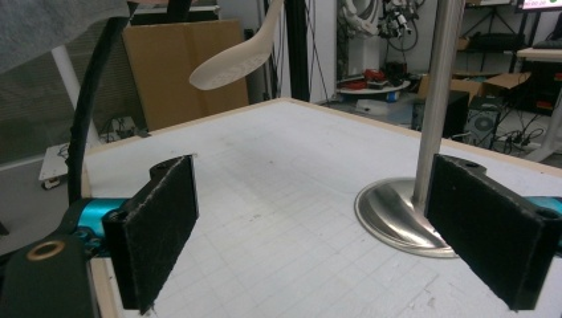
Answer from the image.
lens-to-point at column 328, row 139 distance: 0.55 metres.
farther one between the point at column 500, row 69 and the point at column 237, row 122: The point at column 500, row 69.
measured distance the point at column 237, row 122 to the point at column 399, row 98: 2.74 metres.
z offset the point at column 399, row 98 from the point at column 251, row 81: 0.54 metres.
